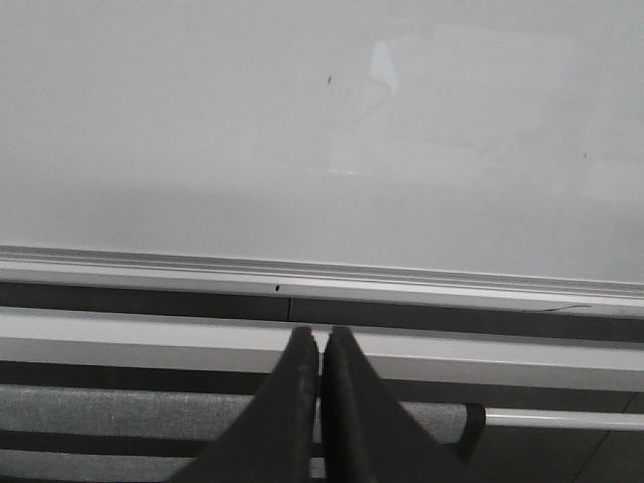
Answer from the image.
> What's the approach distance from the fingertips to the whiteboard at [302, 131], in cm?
Around 13.4 centimeters
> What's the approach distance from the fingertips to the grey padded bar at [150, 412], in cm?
Around 12.0 centimeters
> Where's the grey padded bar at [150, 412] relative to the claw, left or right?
Left
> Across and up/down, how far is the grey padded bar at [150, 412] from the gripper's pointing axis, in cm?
Left 9.0 centimeters, down 11.8 centimeters
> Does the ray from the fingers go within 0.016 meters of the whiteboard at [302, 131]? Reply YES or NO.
NO
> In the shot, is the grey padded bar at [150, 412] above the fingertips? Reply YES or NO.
NO
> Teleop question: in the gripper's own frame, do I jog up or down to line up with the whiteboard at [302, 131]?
Up
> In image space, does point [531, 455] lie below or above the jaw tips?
Below
